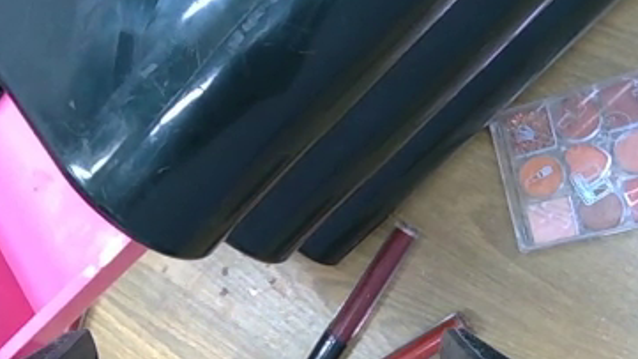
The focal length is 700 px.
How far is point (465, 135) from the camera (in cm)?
29.9
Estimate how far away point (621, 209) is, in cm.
29.6
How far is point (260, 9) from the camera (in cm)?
17.4
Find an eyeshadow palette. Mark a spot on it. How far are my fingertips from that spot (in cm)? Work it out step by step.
Where the fingertips would meet: pixel (264, 345), depth: about 14.9 cm
Eyeshadow palette: pixel (589, 156), depth: about 30.3 cm
Ahead = object depth - fingertip depth = 30.3 - 14.9 = 15.4 cm
Right of the fingertips: about 13.6 cm
Down from the fingertips: about -6.2 cm
Straight-line distance = sqrt(ahead^2 + right^2 + down^2) = sqrt(15.4^2 + 13.6^2 + (-6.2)^2) = 21.5 cm
